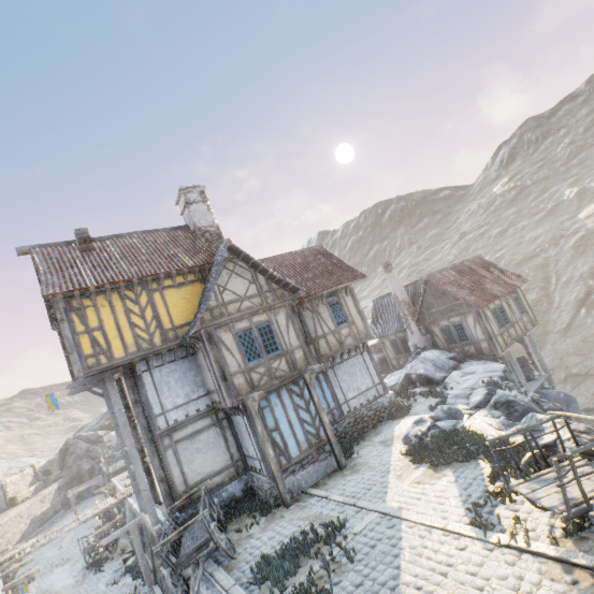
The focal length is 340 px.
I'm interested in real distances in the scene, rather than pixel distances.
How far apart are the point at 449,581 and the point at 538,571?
1531mm

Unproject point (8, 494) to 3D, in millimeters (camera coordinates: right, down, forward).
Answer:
(-32729, 22397, 38050)

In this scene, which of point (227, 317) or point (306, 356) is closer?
point (227, 317)

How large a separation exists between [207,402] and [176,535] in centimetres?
505

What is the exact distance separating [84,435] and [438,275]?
5290 centimetres

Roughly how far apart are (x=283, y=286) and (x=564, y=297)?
44420 mm

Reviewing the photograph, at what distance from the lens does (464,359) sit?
878 inches

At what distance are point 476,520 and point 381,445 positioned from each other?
6585 mm

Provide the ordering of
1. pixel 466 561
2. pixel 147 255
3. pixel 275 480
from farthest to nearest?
pixel 147 255, pixel 275 480, pixel 466 561

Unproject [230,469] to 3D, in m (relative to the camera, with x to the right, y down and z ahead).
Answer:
(-2.74, 7.08, 14.00)

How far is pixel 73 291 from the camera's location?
39.9ft

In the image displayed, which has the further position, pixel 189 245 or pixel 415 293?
pixel 415 293

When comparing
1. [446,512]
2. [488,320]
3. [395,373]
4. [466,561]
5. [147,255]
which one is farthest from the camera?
[395,373]

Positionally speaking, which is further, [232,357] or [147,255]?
[147,255]

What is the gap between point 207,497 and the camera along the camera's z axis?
11639mm

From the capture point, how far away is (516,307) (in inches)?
930

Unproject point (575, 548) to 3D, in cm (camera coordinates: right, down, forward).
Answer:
(496, 450, 631)

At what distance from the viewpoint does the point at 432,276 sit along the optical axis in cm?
2297

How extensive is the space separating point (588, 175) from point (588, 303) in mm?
46439

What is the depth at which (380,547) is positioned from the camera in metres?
8.28

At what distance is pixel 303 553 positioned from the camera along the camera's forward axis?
901 cm

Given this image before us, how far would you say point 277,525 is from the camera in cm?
1114

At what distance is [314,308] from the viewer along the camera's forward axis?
55.0 feet
